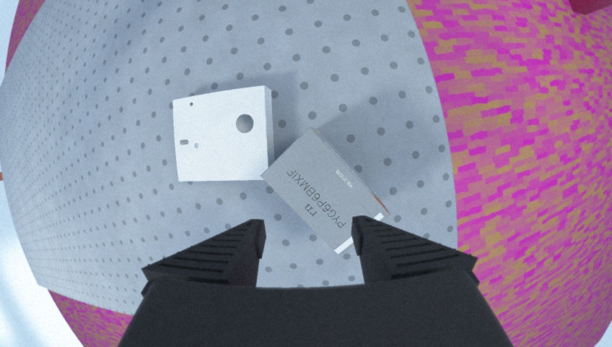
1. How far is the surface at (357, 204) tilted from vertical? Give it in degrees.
90 degrees.
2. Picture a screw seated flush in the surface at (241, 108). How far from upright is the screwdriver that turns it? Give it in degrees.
0 degrees.
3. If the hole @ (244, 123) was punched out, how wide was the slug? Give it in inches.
0.8 inches.
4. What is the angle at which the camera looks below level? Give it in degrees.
78 degrees.
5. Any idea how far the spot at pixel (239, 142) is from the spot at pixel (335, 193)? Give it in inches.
4.7 inches.
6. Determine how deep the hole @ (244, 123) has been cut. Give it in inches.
0.8 inches.
